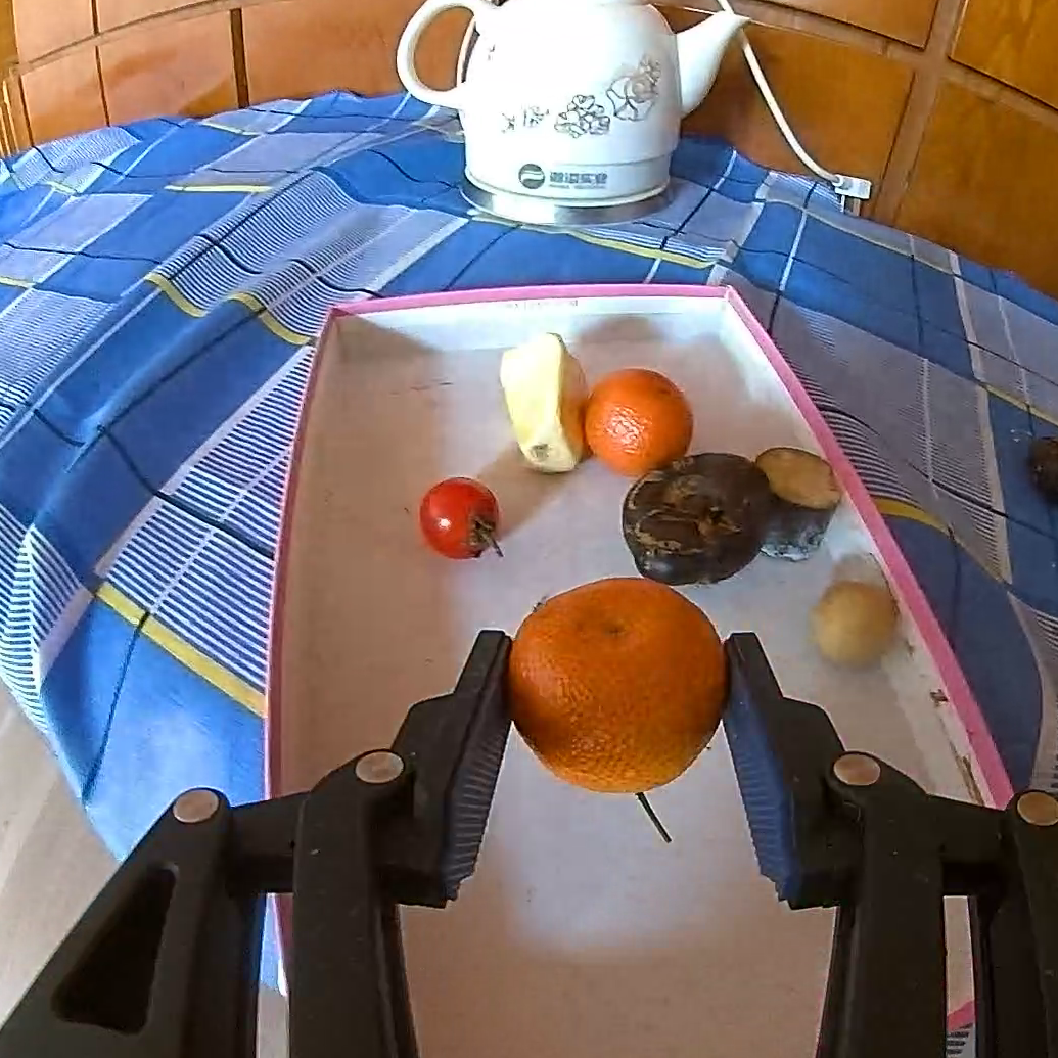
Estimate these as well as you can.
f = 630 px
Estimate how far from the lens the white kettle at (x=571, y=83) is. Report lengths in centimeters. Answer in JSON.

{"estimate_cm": 31.9}

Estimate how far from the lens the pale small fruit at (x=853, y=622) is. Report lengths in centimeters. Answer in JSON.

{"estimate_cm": 18.0}

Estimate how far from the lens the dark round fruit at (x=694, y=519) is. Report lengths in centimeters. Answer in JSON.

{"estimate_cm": 19.1}

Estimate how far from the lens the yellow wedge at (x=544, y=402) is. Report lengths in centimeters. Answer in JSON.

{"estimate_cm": 21.4}

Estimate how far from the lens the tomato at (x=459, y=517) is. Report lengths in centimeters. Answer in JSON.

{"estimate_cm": 19.0}

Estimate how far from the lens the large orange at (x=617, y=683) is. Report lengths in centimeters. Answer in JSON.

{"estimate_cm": 10.0}

